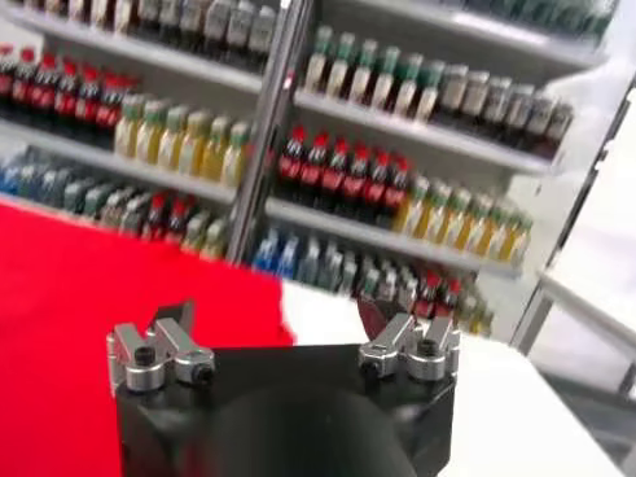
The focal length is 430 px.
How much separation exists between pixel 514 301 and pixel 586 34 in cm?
89.8

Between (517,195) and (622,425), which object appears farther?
(622,425)

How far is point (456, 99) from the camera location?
106.2 cm

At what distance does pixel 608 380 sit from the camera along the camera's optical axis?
214.4 cm

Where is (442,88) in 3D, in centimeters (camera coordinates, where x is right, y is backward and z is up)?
(30.1, -107.5, 36.5)

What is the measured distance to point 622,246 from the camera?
204.2 centimetres

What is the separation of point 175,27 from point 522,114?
876 millimetres

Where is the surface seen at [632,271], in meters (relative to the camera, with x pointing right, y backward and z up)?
(1.456, -2.087, -0.154)

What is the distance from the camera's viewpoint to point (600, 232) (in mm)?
2011

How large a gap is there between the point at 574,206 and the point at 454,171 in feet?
1.319

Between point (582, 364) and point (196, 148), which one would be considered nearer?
point (196, 148)

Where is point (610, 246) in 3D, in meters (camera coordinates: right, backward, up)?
(1.327, -2.041, -0.039)

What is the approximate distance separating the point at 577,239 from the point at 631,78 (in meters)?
0.883

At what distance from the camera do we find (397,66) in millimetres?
1051

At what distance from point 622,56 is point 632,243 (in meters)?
1.039

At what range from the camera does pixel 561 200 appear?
58.65 inches

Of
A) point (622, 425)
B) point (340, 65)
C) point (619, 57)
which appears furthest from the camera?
point (622, 425)

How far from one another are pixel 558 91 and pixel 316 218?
36.93 inches

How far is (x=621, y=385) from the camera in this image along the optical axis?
215.3 cm

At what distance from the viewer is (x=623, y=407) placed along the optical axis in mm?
2128

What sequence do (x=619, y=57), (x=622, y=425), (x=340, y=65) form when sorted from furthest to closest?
(x=622, y=425)
(x=619, y=57)
(x=340, y=65)

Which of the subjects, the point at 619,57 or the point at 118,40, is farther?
the point at 619,57

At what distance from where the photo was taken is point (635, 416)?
2084 millimetres
